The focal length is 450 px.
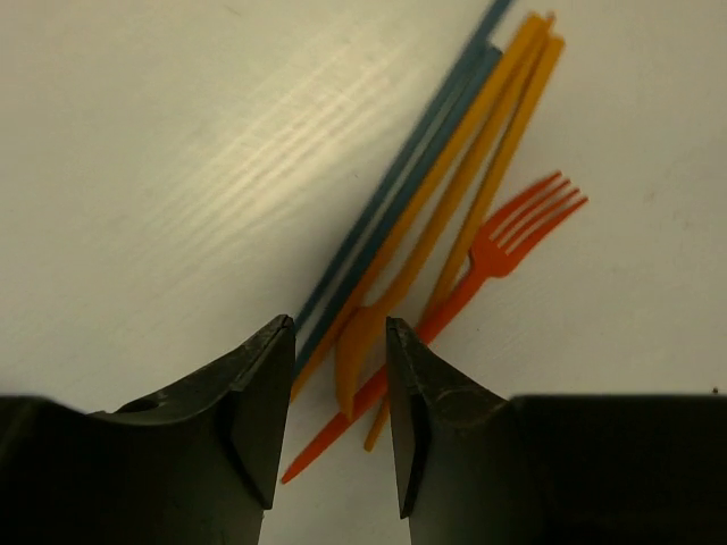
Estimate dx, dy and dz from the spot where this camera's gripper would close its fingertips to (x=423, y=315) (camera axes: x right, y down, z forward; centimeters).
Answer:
(3.5, 0.0, 4.3)

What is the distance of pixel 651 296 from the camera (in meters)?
0.192

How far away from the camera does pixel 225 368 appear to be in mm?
97

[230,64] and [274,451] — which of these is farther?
[230,64]

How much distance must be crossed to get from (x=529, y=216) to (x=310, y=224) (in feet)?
0.295

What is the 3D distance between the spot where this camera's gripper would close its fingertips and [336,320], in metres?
0.040

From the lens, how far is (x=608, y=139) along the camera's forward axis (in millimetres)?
176

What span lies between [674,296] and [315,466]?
0.178 metres

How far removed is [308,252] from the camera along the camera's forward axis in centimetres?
18.4

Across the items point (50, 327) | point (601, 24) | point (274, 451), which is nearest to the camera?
point (274, 451)

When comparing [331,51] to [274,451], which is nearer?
[274,451]

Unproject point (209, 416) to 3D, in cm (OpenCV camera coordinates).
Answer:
(-2.2, 2.2, 6.9)

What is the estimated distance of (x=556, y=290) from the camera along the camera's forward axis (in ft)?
0.625

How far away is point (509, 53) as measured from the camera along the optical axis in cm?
16.6

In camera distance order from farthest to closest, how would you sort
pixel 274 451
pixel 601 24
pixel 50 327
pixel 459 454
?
pixel 50 327
pixel 601 24
pixel 274 451
pixel 459 454

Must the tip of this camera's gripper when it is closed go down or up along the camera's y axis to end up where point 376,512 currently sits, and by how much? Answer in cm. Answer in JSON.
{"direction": "down", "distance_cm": 9.8}

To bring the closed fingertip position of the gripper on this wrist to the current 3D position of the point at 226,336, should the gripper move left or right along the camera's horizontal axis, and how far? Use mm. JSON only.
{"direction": "left", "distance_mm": 50}

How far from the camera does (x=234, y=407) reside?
79 millimetres

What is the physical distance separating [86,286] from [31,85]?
79 millimetres

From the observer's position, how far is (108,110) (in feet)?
0.557

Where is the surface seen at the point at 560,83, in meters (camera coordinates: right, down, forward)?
(0.080, -0.075, 0.171)

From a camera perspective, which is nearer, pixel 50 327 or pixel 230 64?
pixel 230 64

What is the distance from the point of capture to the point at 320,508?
0.700 feet

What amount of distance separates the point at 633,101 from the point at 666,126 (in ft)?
0.057

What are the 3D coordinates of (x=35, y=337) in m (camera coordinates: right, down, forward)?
(-0.137, 0.026, 0.190)

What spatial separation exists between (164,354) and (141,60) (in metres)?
0.118

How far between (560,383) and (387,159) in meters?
0.126
